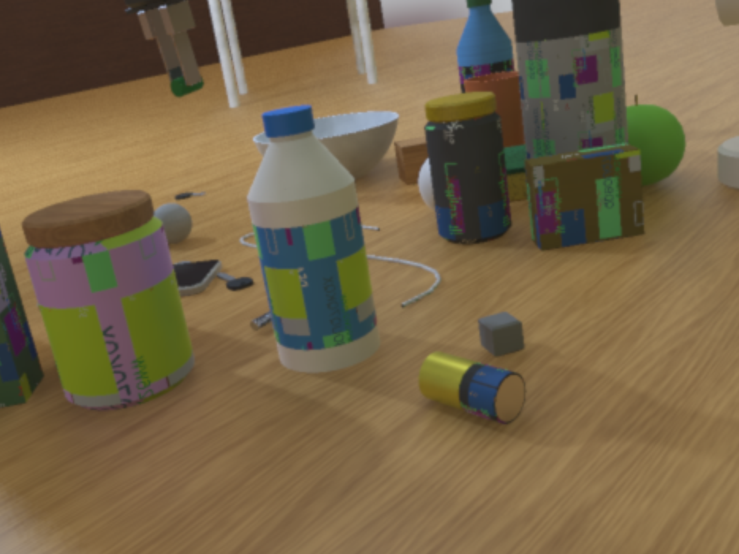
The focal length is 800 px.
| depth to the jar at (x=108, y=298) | 454 millimetres. |
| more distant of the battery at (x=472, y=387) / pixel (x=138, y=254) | Pixel (x=138, y=254). |
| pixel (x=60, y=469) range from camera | 423 millimetres. |
